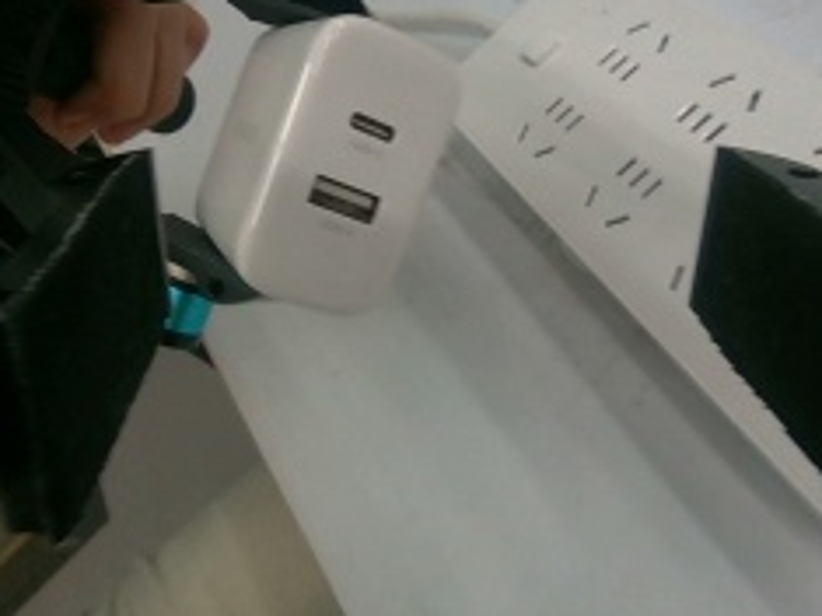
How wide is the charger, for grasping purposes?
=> roughly 0.045 m
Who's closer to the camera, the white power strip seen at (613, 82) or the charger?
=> the charger
